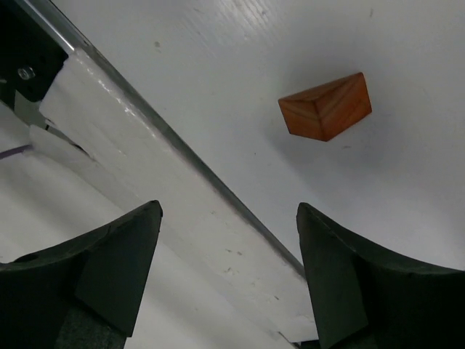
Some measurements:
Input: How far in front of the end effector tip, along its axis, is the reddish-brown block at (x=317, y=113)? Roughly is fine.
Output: Around 61 mm
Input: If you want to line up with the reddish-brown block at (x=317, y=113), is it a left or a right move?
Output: Right
